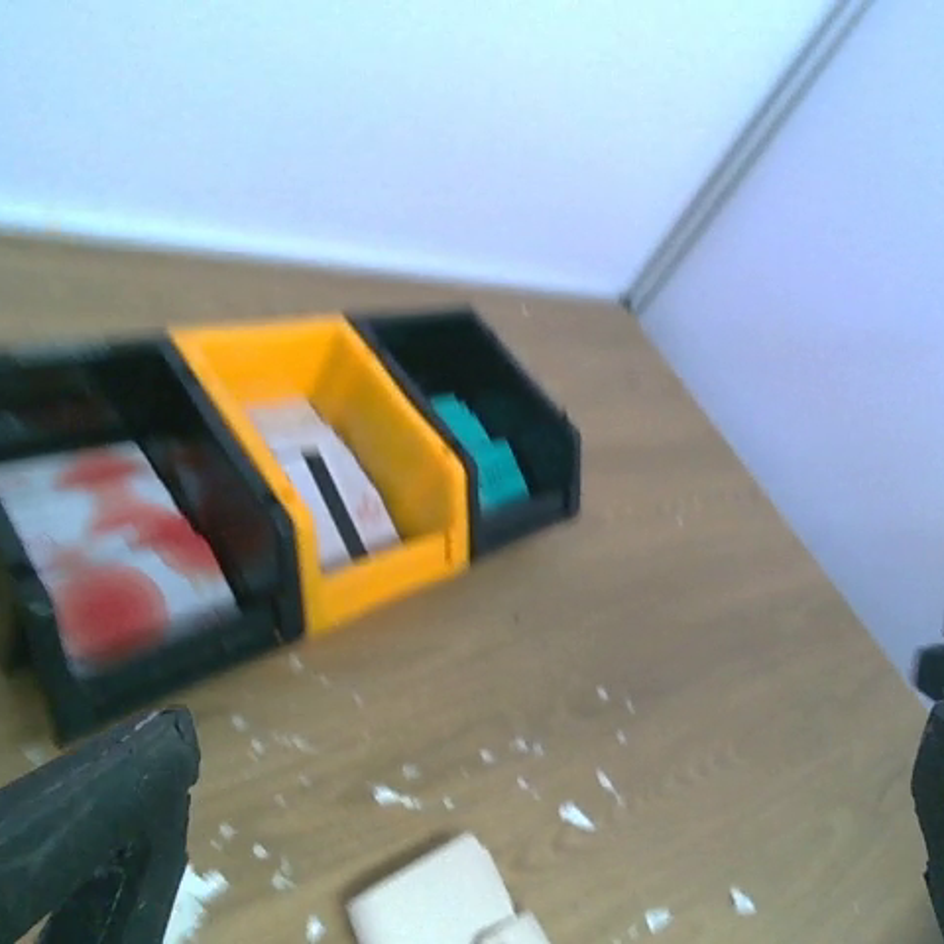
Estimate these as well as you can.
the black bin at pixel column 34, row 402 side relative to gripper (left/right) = left
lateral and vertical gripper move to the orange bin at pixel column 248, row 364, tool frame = 18cm left; 7cm down
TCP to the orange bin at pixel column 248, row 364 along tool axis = 38cm
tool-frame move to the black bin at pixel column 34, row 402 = 26cm left; 6cm down; 30cm forward
